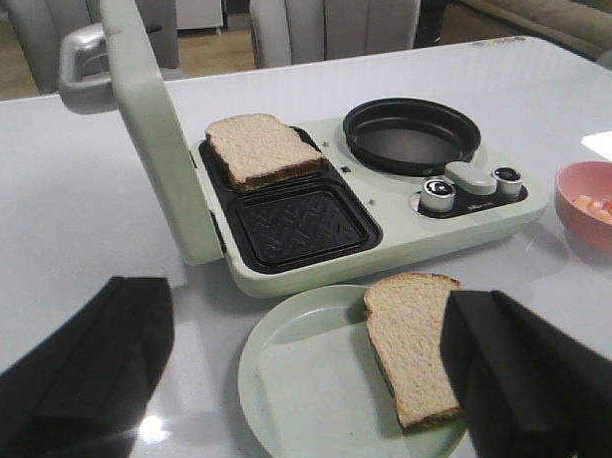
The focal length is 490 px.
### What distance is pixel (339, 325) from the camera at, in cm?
Around 45.0 cm.

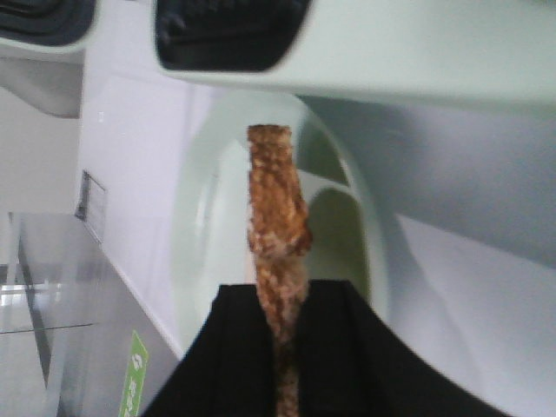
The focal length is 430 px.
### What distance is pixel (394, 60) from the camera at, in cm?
Around 10.1 cm.

